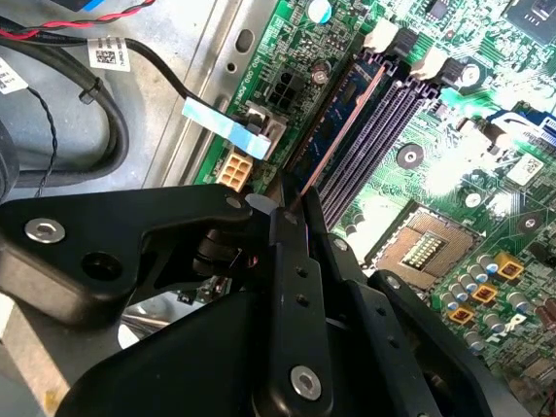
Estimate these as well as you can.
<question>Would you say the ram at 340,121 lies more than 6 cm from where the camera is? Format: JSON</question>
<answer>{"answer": true}</answer>
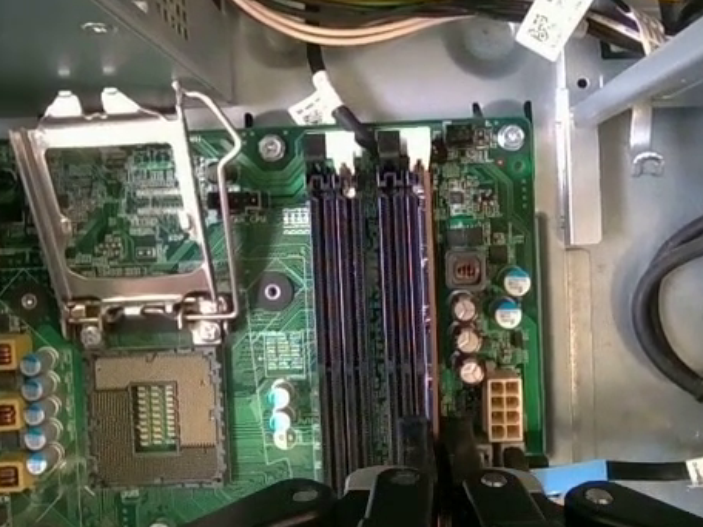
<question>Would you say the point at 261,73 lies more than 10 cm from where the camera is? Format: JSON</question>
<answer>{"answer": true}</answer>
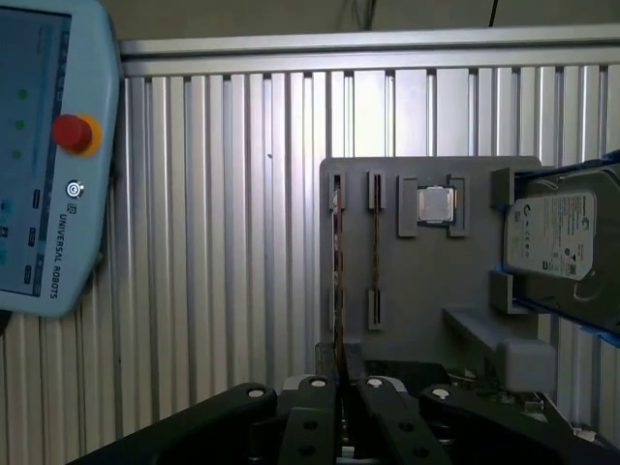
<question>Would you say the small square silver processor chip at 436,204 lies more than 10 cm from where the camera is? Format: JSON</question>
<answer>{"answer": true}</answer>
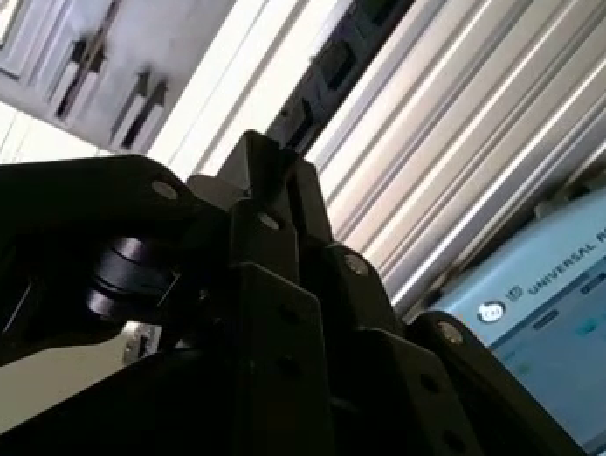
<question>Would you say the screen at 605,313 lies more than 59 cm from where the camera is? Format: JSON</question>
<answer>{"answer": false}</answer>
